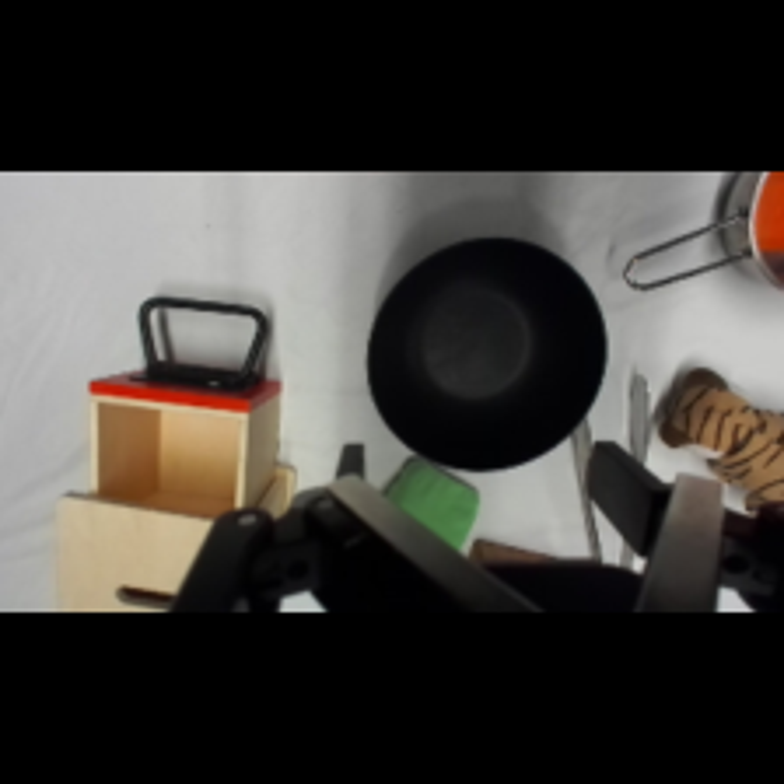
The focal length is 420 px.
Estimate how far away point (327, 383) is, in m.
0.393
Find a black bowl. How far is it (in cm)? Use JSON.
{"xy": [488, 355], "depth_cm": 37.9}
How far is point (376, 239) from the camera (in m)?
0.356
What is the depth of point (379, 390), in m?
0.336
